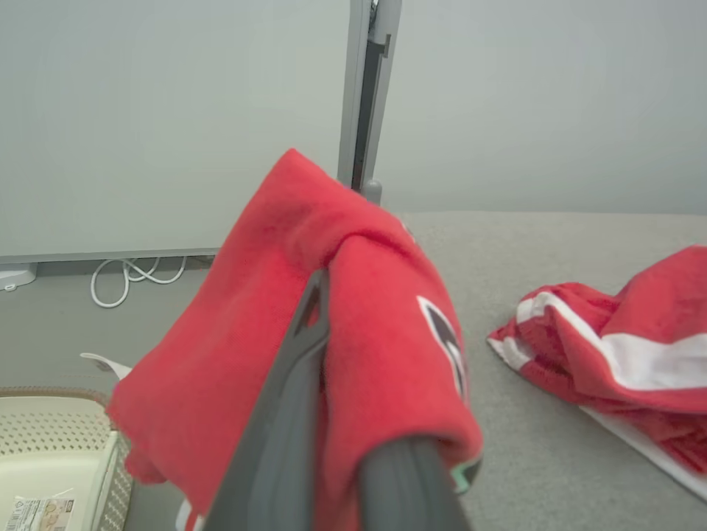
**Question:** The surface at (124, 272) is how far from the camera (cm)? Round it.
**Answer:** Roughly 79 centimeters.

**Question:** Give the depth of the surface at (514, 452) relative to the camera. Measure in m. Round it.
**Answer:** Roughly 0.23 meters.

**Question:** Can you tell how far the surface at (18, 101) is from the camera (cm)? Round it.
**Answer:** Roughly 52 centimeters.

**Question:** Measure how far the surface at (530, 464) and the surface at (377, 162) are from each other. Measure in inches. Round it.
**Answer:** Roughly 23 inches.

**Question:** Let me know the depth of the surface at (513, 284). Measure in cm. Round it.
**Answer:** Roughly 35 centimeters.

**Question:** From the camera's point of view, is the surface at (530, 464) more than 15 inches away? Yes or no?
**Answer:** No.

